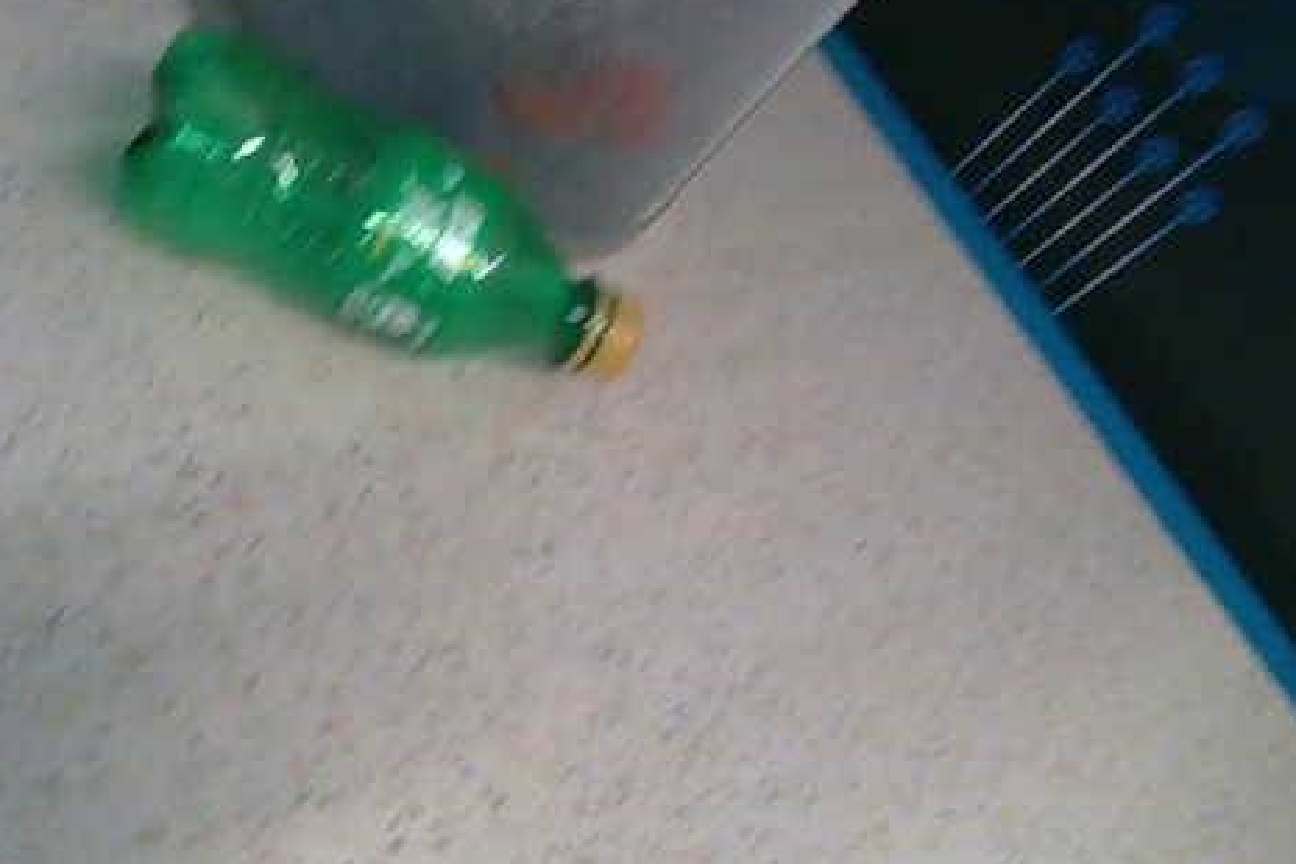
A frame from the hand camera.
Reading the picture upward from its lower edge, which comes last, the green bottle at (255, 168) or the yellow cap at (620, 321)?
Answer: the green bottle
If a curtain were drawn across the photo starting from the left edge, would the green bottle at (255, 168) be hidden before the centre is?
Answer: yes
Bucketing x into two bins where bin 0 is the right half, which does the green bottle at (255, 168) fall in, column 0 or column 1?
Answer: column 1
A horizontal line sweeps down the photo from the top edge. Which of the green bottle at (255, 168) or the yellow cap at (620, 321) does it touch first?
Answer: the green bottle
